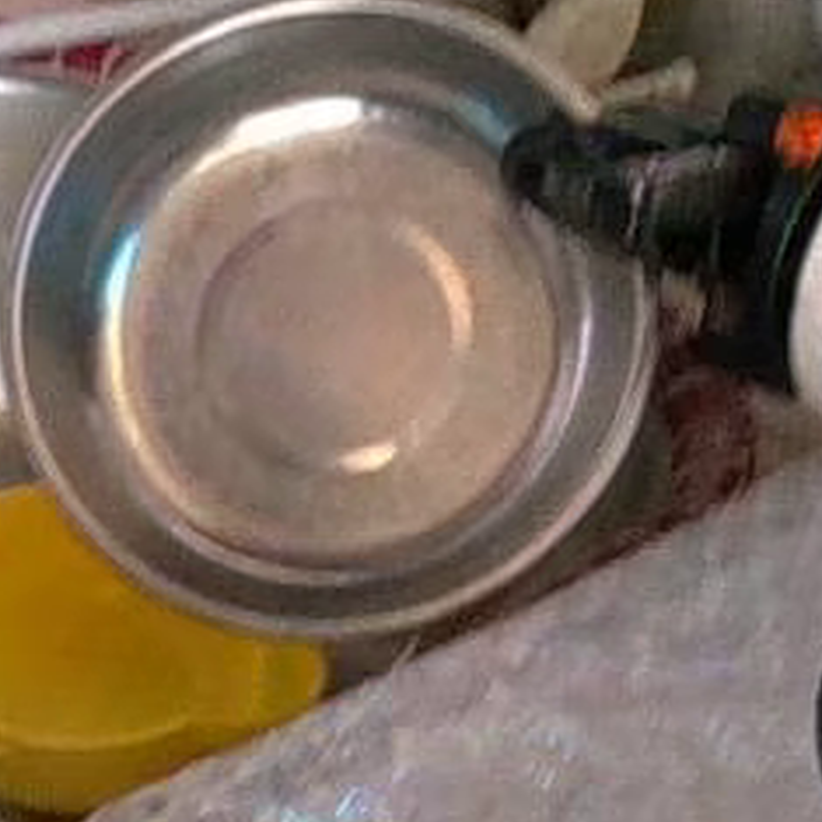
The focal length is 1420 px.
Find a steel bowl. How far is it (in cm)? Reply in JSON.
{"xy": [330, 386], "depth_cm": 37.5}
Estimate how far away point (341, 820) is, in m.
0.192
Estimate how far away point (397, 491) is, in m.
0.372
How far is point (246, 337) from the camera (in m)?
0.375
